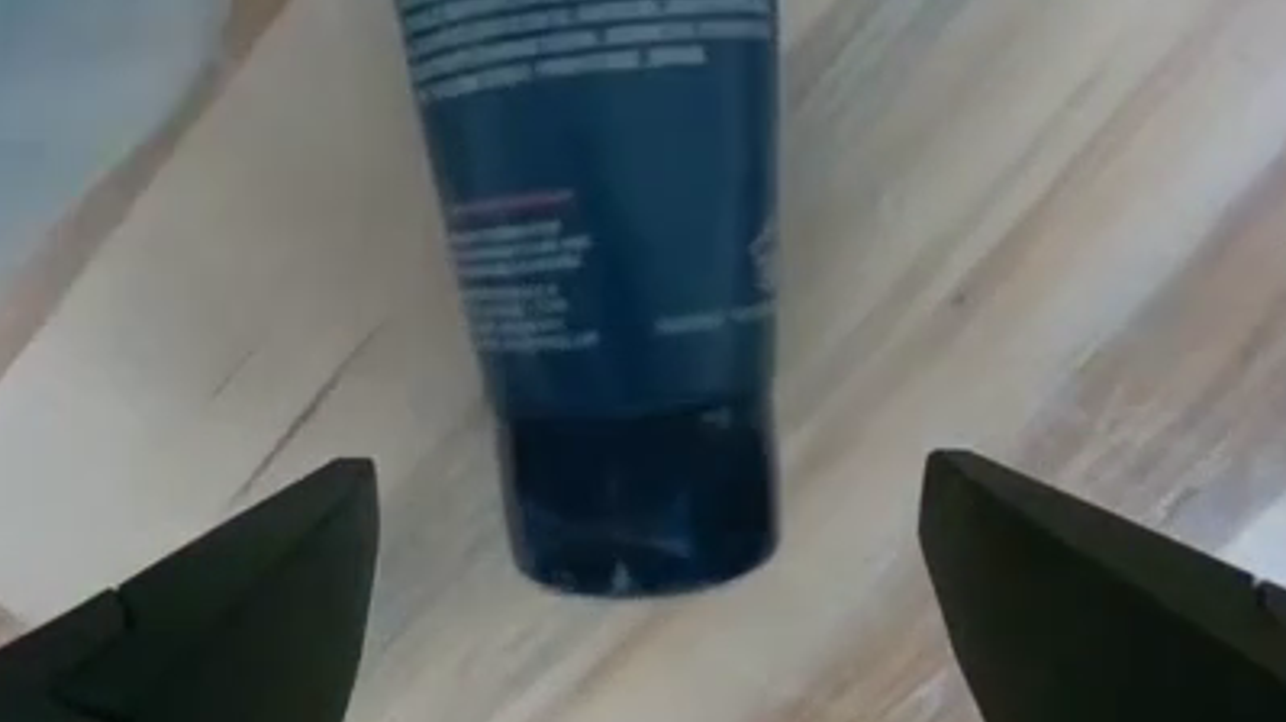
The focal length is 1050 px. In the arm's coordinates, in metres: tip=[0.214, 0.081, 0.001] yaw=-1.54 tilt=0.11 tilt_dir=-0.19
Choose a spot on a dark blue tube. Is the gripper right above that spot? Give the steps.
Dark blue tube: at (597, 127)
Where the gripper would land: (664, 478)
Offset right in the picture ~ -0.007 m
Offset up in the picture ~ 0.037 m
Picture right, in the arm's axes = (cos(yaw), sin(yaw)) = (cos(-1.54), sin(-1.54)) = (0.031, -1.000)
Picture up, in the arm's axes = (-sin(yaw), cos(yaw)) = (1.000, 0.031)
Move = offset right * picture right + offset up * picture up = -0.007 * (0.031, -1.000) + 0.037 * (1.000, 0.031) = (0.037, 0.008) m
New position = tip + move = (0.214, 0.081) + (0.037, 0.008) = (0.251, 0.089) m
Length of the move = sqrt(0.037**2 + 0.008**2) = 0.038 m
Lined up (within 0.02 m)? 0.038 >= 0.02, so no
